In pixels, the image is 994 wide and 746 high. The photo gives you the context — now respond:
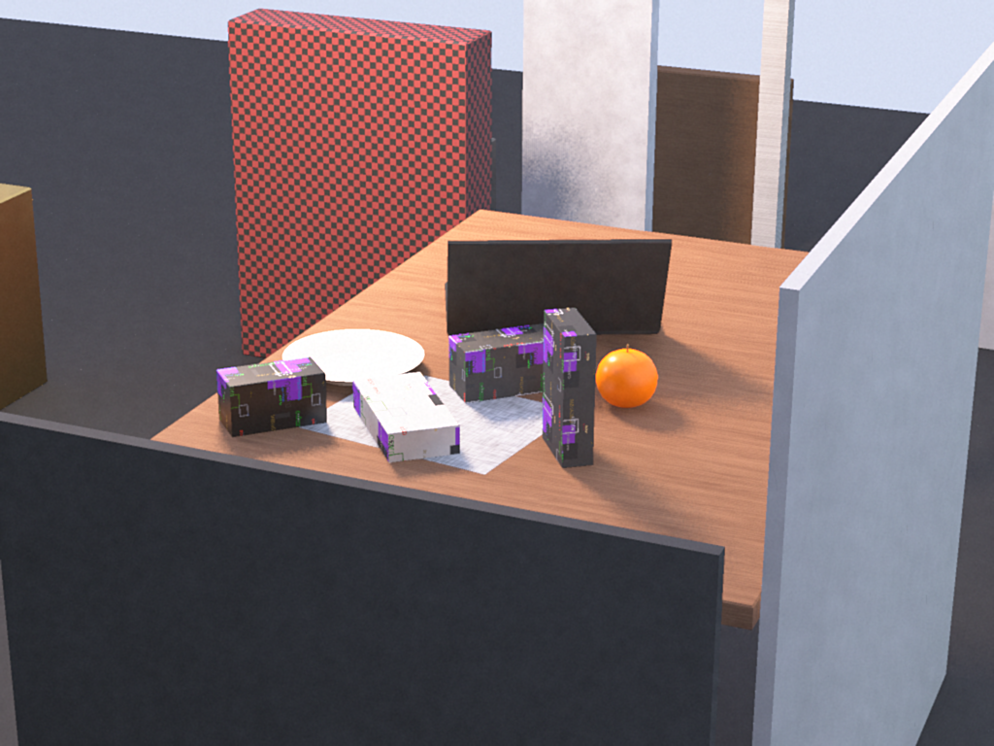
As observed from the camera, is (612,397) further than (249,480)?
Yes

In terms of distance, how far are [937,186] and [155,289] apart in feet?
9.561

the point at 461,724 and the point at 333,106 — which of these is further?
the point at 333,106

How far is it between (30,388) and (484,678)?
8.710 feet

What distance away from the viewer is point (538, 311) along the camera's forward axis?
285.0 centimetres

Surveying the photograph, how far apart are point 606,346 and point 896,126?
13.338ft

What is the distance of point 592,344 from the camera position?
2.420 metres

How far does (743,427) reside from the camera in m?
2.589

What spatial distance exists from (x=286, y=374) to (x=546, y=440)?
0.337m

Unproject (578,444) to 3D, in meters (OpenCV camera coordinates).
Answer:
(0.098, 0.086, 2.464)

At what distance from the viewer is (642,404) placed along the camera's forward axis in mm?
2658

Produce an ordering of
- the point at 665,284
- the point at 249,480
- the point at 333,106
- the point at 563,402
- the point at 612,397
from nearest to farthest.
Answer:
the point at 249,480, the point at 563,402, the point at 612,397, the point at 665,284, the point at 333,106

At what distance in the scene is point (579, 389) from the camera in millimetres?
2438

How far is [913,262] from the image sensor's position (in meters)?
2.559

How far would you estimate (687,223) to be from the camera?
5.484 metres

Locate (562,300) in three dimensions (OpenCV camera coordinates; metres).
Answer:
(0.091, -0.101, 2.834)

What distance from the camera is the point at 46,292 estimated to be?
514.6cm

